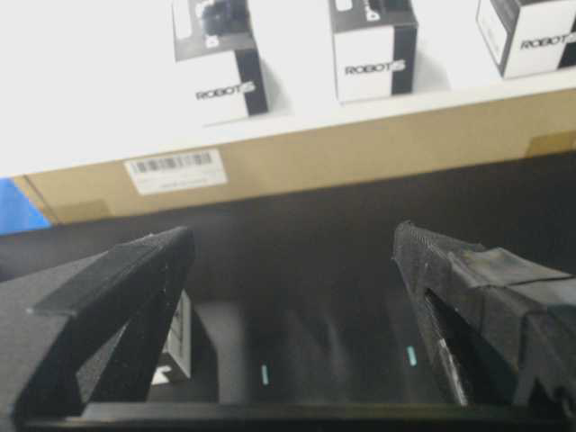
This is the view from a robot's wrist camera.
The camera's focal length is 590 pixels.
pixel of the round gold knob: Round gold knob not visible.
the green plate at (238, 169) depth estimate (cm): No green plate in this image.
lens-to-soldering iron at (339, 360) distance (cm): Not in view.
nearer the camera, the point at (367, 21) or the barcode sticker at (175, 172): point at (367, 21)
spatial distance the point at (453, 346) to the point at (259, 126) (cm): 26.2
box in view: Yes.
